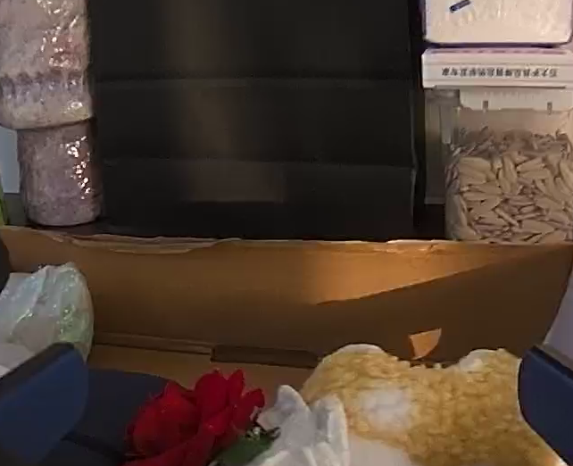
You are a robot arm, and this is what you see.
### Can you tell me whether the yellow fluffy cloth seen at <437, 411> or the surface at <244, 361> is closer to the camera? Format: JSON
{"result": "yellow fluffy cloth seen at <437, 411>"}

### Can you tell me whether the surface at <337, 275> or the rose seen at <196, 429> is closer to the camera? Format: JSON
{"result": "rose seen at <196, 429>"}

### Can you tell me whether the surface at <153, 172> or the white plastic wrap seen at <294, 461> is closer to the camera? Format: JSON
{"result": "white plastic wrap seen at <294, 461>"}

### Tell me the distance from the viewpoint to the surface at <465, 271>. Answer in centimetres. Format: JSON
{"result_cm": 31}

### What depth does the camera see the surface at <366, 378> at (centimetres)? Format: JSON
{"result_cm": 23}

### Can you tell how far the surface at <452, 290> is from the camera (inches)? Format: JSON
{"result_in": 12}

